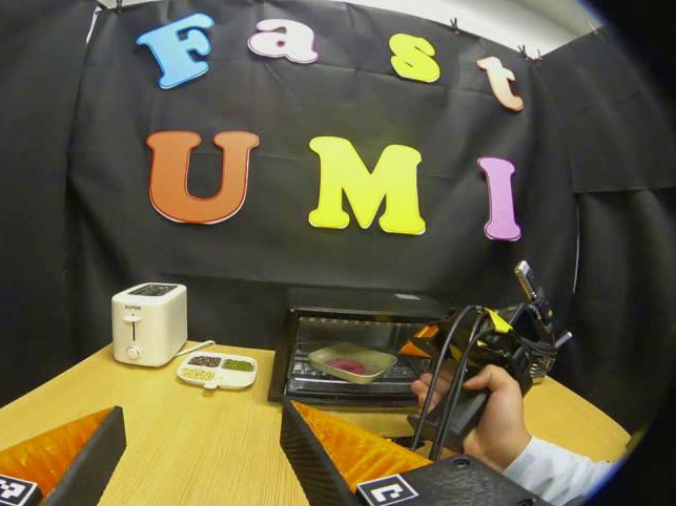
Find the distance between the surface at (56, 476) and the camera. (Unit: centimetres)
I'd say 5.1 centimetres.
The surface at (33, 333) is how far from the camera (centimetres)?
Estimated at 54.6 centimetres.
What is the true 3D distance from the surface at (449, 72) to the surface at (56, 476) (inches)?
approx 54.7 inches
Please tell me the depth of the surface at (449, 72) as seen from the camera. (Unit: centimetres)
It's roughly 103.6 centimetres from the lens.
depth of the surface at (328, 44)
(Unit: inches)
It's roughly 36.0 inches from the lens.
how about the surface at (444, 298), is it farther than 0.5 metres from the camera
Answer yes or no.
yes
